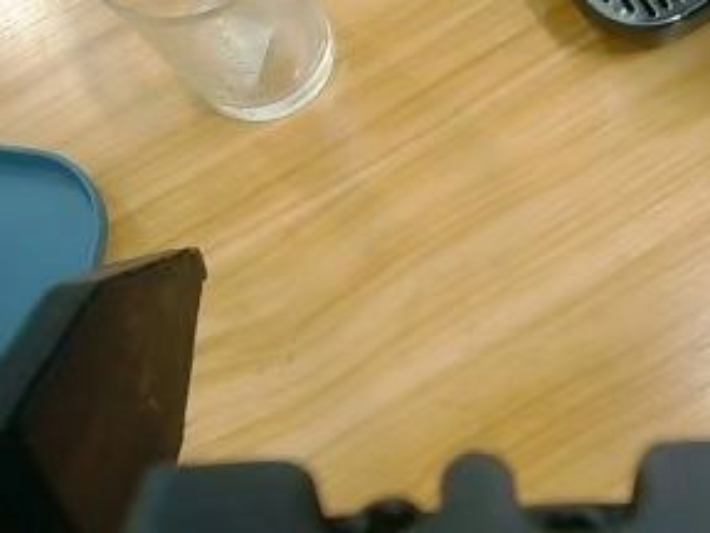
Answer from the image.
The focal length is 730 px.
nearest to cam (the spot at (x=80, y=57)|the spot at (x=523, y=260)) = spot at (x=523, y=260)
the spot at (x=57, y=169) depth value (cm) = 33.8
Euclidean distance the spot at (x=8, y=178) to the spot at (x=124, y=169) (cm) = 5.1
the spot at (x=8, y=178) depth (cm) = 34.6
est. distance the spot at (x=80, y=57) to the spot at (x=523, y=260) (cm) = 21.8
estimated depth of the spot at (x=311, y=43) (cm) = 29.8
the spot at (x=124, y=169) depth (cm) = 33.9
